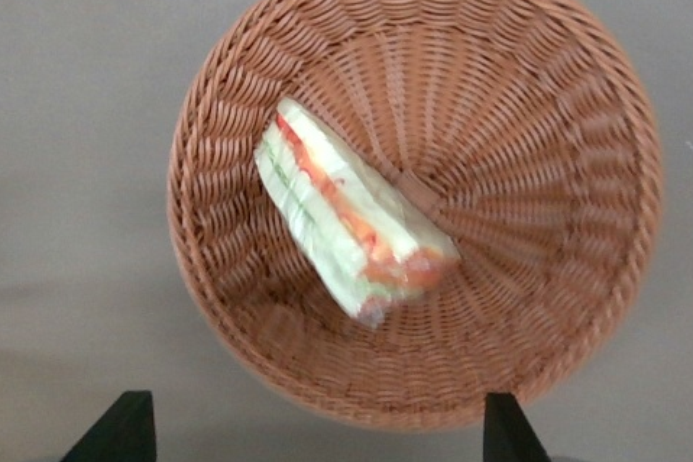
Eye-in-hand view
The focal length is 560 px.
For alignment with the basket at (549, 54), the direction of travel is right.
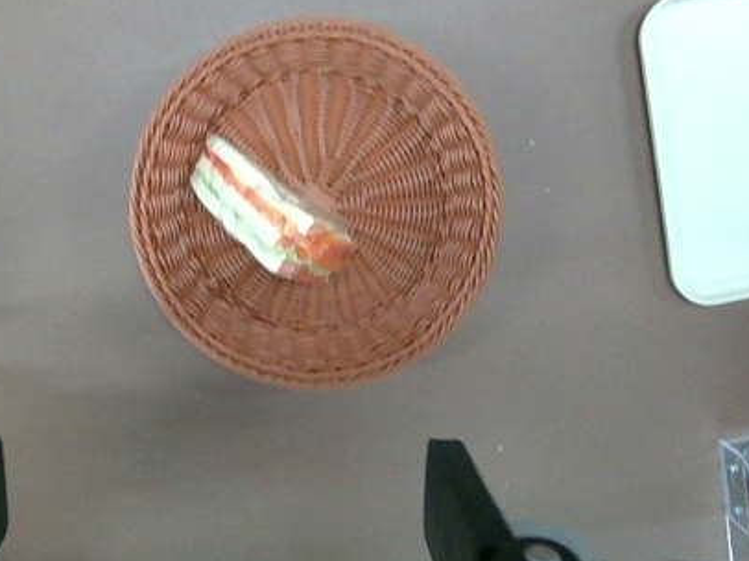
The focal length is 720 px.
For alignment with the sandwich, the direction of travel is right.
